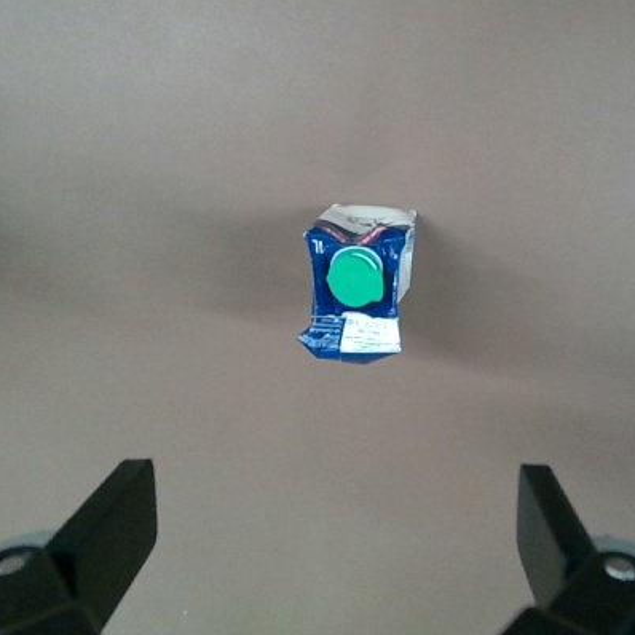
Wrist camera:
1. find the forward offset of the green cap from the fingertips along the gripper's pointing direction
(A) 4.3in
(B) 7.0in
B
2. Can you confirm the jaws are lined up with the green cap to within 0.5in?
(A) No
(B) Yes
A
